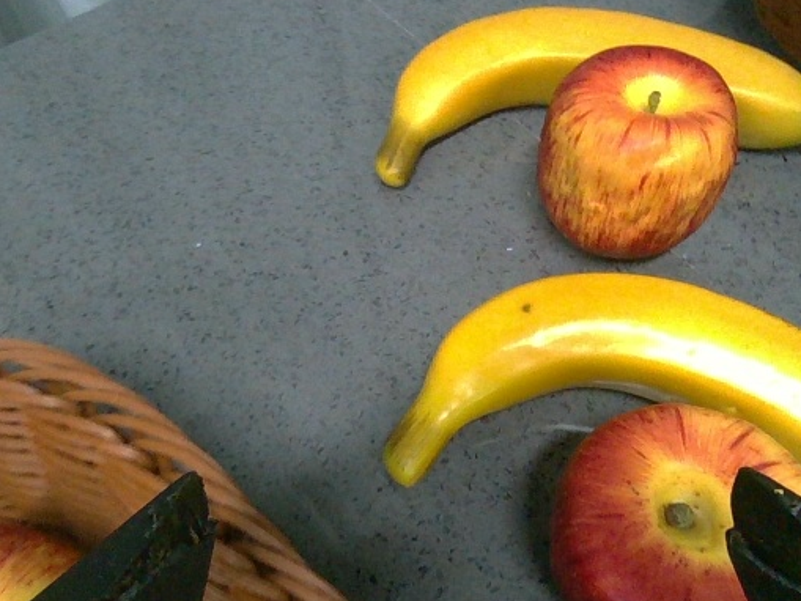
1. Horizontally in the camera view, the space between the banana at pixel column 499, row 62 and the apple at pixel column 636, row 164 lies on which side of the apple, left or right?
Left.
2. Of two statements, 'the basket at pixel column 13, row 431 is left of the centre' and 'the basket at pixel column 13, row 431 is right of the centre', which is false, the first or the second?
The second.
3. If the apple and the banana got mixed up and traded places, where would the apple sit relative to the banana afterward, right or left?
Left.
4. If you pan a magnifier upward starting at the photo's bottom edge, which of the apple or the banana does it pass over first?
The apple.
